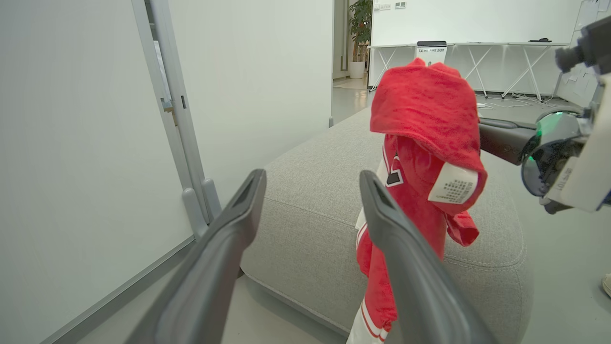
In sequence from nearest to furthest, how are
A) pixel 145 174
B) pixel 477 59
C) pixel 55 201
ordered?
pixel 55 201, pixel 145 174, pixel 477 59

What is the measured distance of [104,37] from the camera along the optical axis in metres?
0.43

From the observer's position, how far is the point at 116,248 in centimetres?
52.7

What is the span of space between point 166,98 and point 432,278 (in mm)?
664

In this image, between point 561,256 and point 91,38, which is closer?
point 91,38

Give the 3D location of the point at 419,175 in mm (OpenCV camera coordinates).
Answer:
(79, 6, 162)

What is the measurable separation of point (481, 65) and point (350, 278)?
3027mm

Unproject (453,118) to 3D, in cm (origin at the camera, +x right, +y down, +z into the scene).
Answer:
(9.8, -3.1, 15.4)

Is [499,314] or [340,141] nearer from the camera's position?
[499,314]

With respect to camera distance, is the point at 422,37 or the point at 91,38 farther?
the point at 422,37

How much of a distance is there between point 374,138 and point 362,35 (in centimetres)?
408.7

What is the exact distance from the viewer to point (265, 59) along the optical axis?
828 millimetres

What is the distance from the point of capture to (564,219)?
80.0 cm

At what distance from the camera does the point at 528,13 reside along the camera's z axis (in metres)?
2.05

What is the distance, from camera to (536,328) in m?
0.48

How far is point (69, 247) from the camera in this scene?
1.468 feet

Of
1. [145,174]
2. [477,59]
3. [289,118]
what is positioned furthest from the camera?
[477,59]

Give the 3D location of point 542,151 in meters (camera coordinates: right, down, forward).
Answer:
(0.154, -0.009, 0.146)

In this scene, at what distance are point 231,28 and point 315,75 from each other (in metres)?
0.53

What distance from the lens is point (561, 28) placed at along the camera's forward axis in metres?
1.95

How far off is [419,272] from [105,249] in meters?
0.67

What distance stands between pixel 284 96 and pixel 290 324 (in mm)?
783

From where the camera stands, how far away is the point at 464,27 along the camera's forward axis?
2414mm
